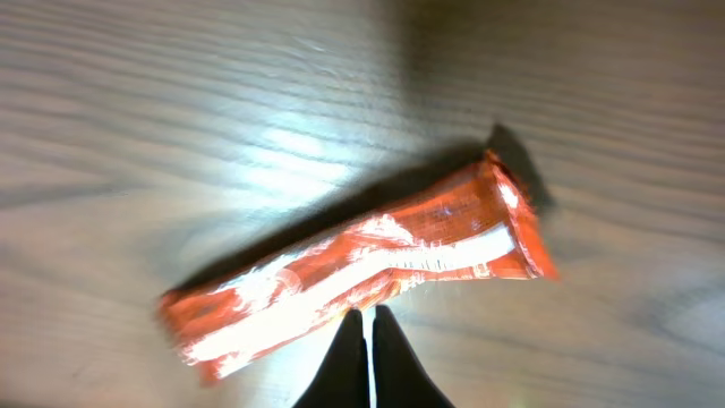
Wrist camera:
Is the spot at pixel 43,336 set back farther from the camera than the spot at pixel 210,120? yes
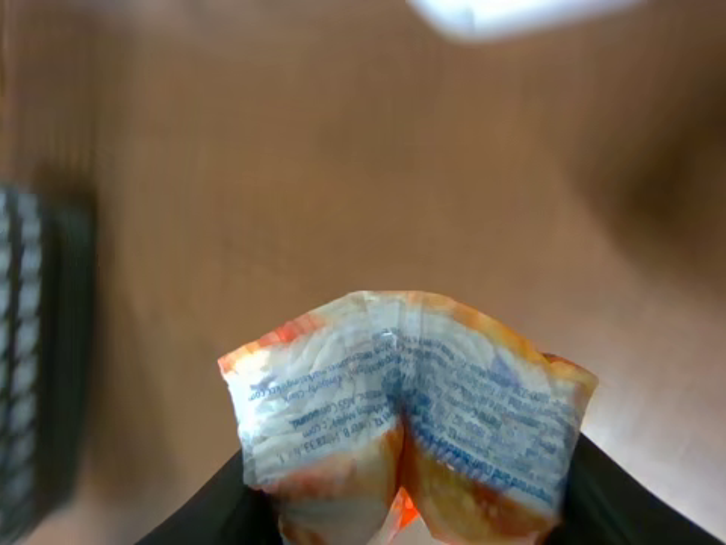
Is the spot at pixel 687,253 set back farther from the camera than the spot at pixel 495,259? no
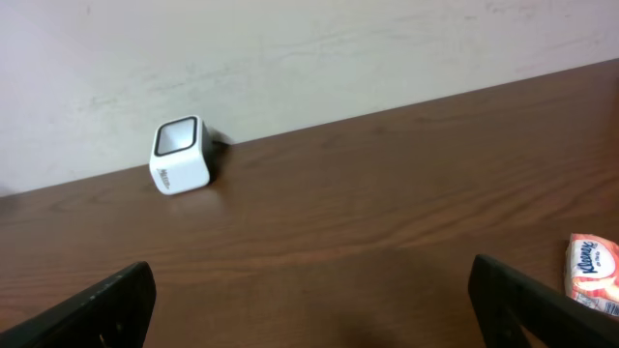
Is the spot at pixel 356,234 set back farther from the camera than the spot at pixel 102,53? no
